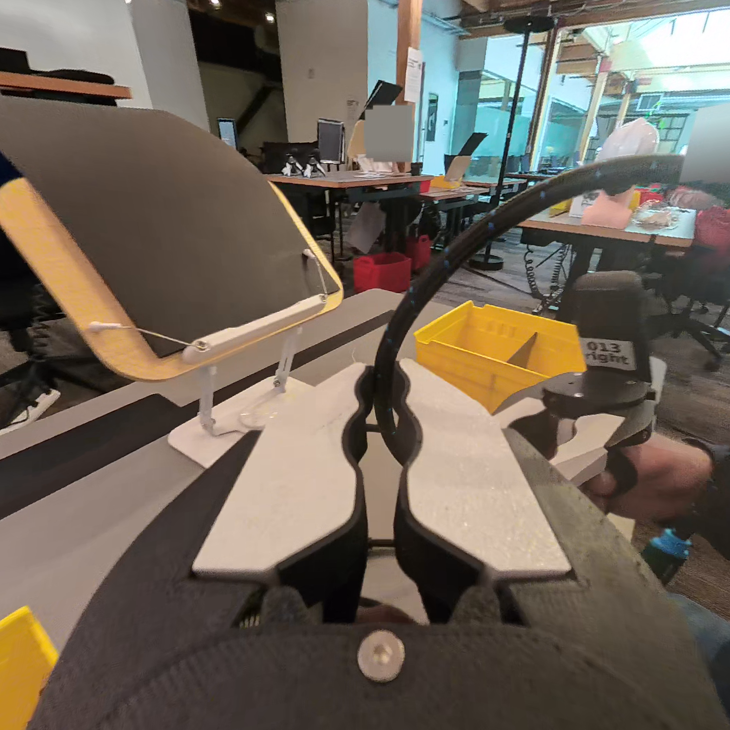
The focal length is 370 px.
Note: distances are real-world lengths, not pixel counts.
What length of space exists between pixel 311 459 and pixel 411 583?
1.090ft

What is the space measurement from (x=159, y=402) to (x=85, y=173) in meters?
0.328

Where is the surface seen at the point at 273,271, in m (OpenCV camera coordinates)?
(-0.122, -0.123, 0.523)

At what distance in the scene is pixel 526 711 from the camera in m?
0.040

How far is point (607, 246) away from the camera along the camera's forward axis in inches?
67.22

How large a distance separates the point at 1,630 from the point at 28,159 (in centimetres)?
43.1

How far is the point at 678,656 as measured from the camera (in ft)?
0.153

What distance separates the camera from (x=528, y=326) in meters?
0.687

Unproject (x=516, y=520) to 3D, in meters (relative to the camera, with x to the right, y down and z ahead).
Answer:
(0.029, 0.030, 0.067)

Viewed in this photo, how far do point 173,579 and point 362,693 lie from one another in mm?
36

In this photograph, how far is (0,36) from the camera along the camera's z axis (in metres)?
3.298

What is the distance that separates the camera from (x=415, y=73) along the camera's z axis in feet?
14.020

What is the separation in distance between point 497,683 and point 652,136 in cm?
193.9

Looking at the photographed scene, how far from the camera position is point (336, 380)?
11.3 centimetres

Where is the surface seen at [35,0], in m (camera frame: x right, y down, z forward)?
(-2.630, -2.892, 3.405)

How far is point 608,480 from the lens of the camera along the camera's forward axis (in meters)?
0.252

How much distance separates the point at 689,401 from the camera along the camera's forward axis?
1.831 m

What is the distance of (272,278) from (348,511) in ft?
1.580
